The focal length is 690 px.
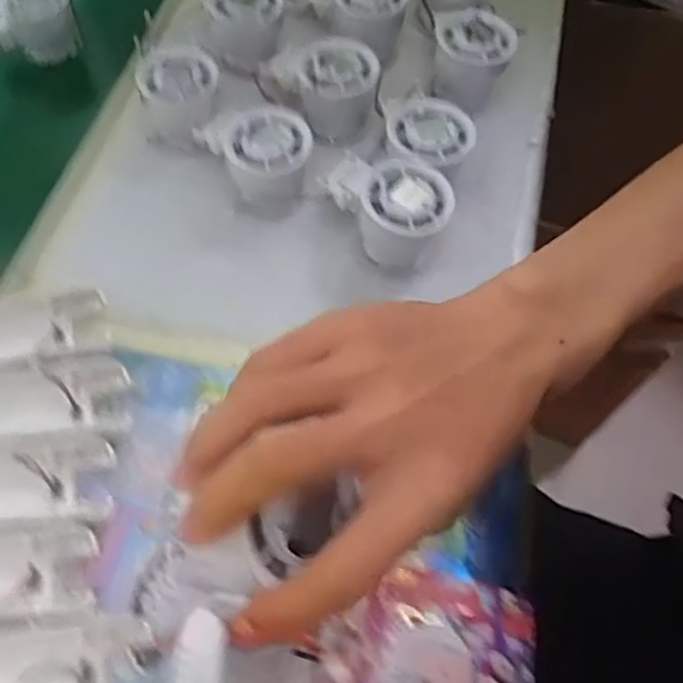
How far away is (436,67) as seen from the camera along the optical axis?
1.780 ft

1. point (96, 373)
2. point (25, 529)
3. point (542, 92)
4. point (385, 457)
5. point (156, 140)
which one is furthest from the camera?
point (542, 92)

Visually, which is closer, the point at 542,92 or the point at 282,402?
the point at 282,402

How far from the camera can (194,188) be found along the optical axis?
1.594 ft

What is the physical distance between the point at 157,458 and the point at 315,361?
19.2cm

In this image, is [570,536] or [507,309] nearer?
[507,309]

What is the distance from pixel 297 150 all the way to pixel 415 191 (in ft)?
0.27

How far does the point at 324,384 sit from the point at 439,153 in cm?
26.9

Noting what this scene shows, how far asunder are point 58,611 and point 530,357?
0.823ft

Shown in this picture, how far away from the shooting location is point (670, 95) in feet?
2.77

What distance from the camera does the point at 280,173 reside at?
442mm

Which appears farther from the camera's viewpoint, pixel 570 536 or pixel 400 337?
pixel 570 536

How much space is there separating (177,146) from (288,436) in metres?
0.35

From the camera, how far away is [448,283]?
19.05 inches

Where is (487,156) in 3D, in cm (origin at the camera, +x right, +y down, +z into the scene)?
(10.7, -13.9, 52.0)

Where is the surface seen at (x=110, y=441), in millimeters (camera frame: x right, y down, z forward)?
(-131, 56, 378)

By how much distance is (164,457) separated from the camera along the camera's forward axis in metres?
0.39

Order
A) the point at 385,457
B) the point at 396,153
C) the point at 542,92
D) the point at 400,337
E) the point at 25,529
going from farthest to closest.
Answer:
the point at 542,92
the point at 396,153
the point at 25,529
the point at 400,337
the point at 385,457

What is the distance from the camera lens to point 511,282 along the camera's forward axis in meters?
0.28

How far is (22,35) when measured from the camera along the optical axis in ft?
1.75

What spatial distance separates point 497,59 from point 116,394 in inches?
14.17

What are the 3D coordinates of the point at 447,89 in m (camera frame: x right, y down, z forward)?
(0.082, -0.199, 0.544)

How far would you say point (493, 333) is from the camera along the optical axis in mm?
267
